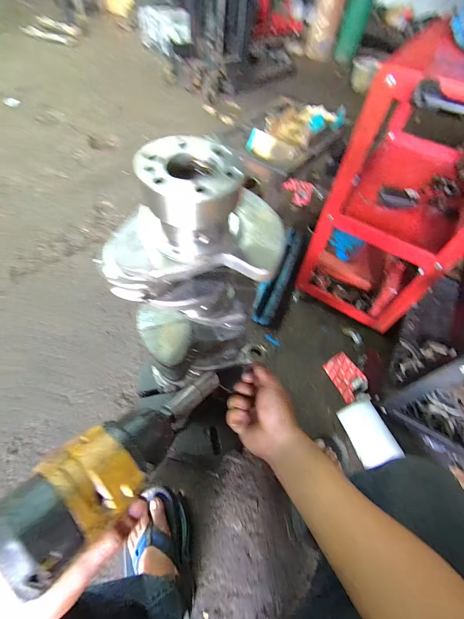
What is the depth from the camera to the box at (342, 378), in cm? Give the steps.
Opposite edges: (336, 354), (363, 393)
Real span across the line of sight ≈ 15.3 cm
Span in pixels = √((363 - 336)² + (393 - 354)²) = 47 px
Focal length ≈ 270 px
Depth = focal length × real span / span in pixels = 270 × 15.3 / 47 = 87.9 cm
